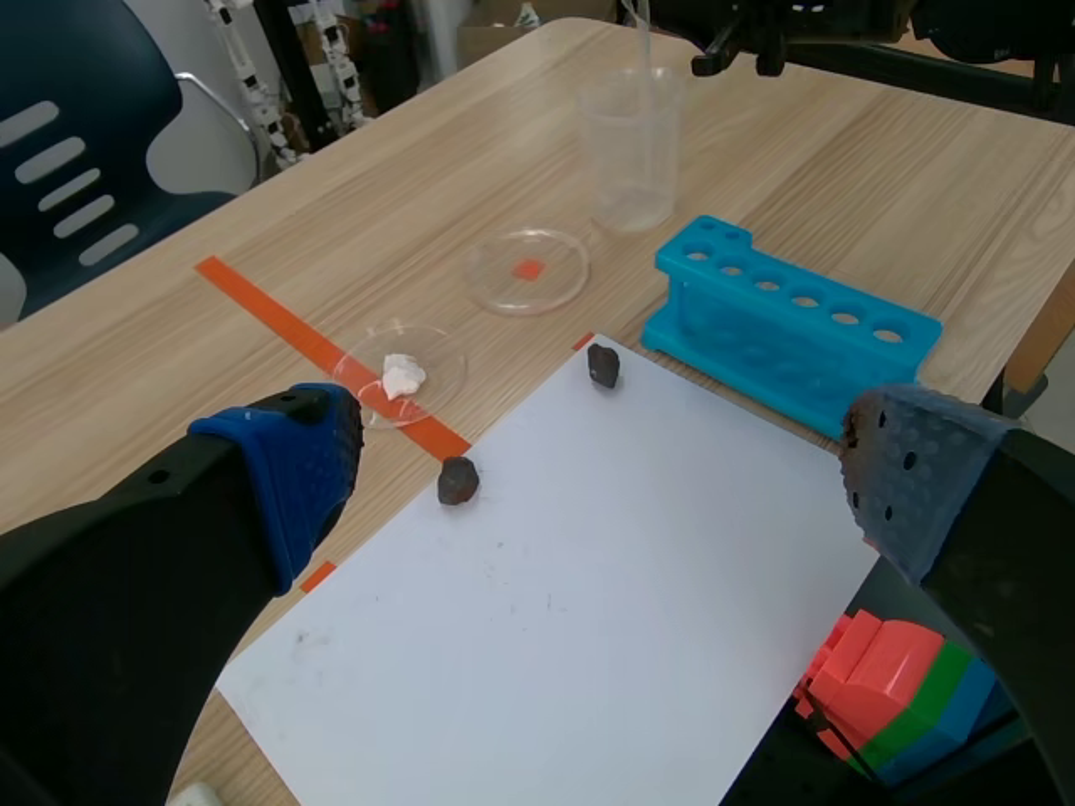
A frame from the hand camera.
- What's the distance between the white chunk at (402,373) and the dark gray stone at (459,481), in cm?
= 10.1
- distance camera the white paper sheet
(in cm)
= 33.3
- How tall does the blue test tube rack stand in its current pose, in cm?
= 7.6
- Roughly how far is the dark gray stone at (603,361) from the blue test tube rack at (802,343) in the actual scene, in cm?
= 11.3
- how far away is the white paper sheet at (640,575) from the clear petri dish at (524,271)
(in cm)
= 25.6
